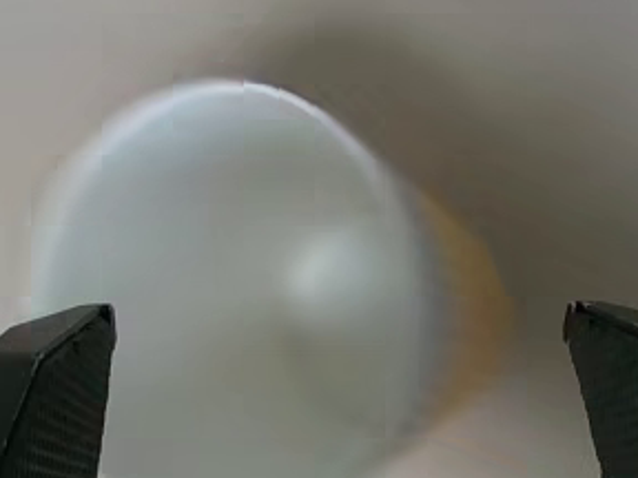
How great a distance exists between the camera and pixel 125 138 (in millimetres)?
147

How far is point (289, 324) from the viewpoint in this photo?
190 millimetres

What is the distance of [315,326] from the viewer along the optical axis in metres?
0.192

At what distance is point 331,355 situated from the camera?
0.625 feet
